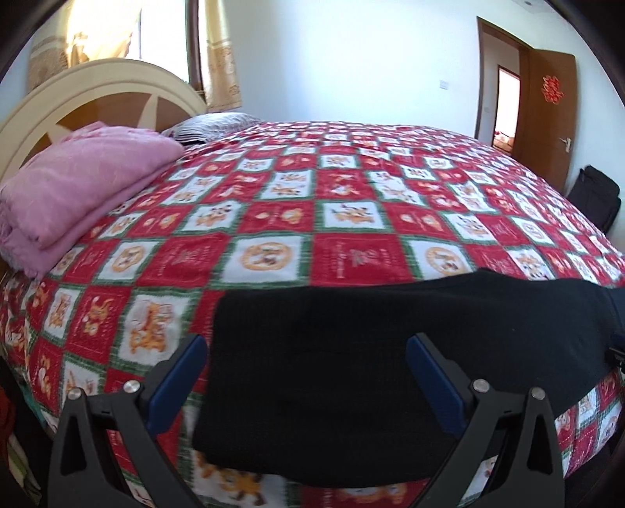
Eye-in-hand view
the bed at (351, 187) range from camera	0.382 meters
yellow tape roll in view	false
